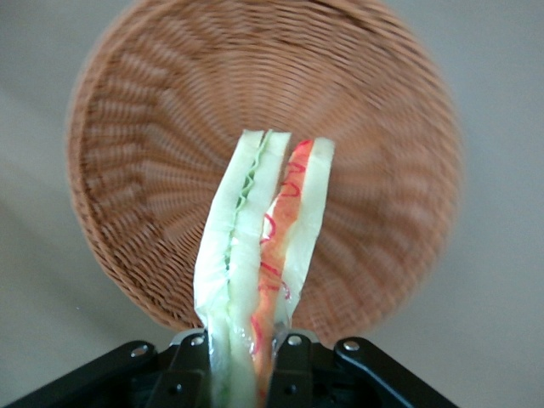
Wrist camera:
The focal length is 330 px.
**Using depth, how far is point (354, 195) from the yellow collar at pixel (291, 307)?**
not in view

**depth check: point (529, 316) vs the sandwich at pixel (259, 255), which is farther**
point (529, 316)

**Give the pixel coordinates of the basket.**
(152, 153)

